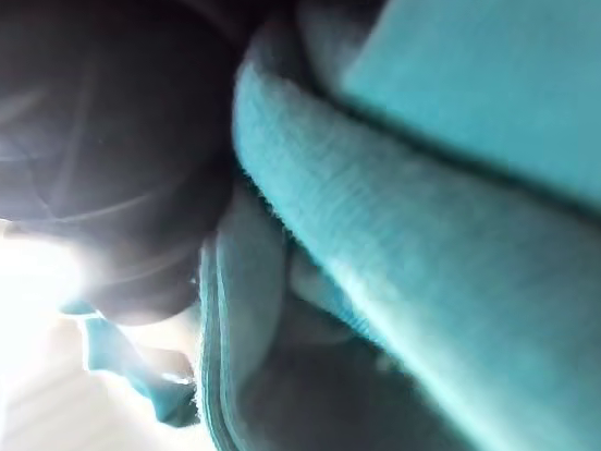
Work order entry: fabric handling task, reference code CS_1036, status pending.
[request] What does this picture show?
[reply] It is a blurry close-up of teal fabric with a thick fold, next to a dark surface and a bright area at the lower left.
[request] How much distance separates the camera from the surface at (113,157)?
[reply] 64 mm
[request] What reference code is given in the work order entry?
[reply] The reference code is CS_1036.
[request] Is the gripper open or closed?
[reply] It can't be told, because the gripper's jaws aren't clearly visible in this photo.
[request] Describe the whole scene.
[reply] Soft teal fabric fills much of the right side, with a thick fold running diagonally and a stitched-looking edge hanging lower down. A dark, creased-looking mass takes up the upper left. Below it, the lower left is very bright, with a small piece of teal material against a pale background.
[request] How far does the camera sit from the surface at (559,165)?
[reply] 30 mm
